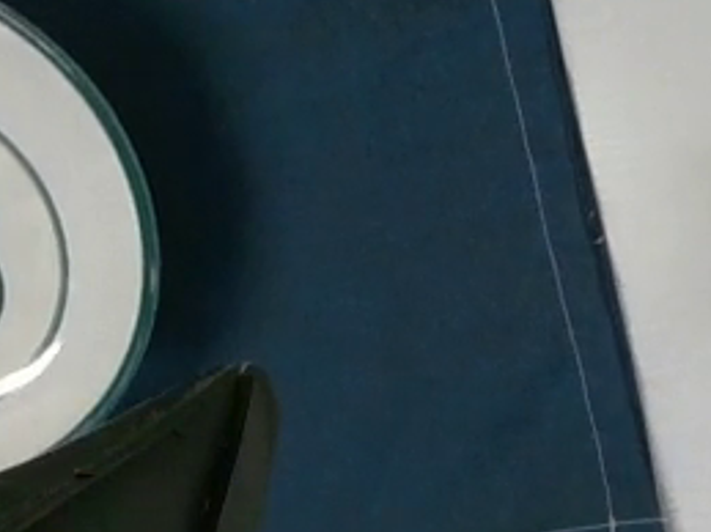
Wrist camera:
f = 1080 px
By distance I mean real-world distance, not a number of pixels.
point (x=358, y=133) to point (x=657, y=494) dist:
166 millimetres
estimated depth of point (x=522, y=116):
363 millimetres
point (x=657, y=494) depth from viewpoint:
370 millimetres
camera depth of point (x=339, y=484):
410 millimetres
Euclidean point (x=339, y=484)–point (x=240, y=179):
117 millimetres
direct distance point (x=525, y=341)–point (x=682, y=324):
55 millimetres
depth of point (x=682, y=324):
357 millimetres
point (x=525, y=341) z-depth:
376 millimetres
